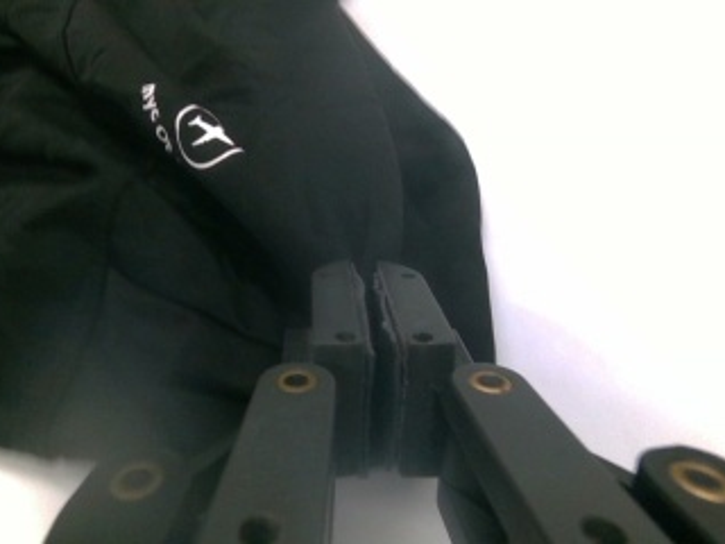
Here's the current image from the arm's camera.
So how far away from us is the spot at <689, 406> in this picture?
That's 15.0 cm.
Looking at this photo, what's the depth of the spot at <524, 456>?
5.6 cm.
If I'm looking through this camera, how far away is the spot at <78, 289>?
The depth is 13.3 cm.
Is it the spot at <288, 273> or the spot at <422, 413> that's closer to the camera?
Going with the spot at <422, 413>.
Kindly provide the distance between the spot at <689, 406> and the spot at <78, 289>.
It comes to 17.9 cm.
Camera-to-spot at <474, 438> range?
Its depth is about 6.2 cm.
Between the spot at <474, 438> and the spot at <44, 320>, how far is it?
It comes to 12.1 cm.
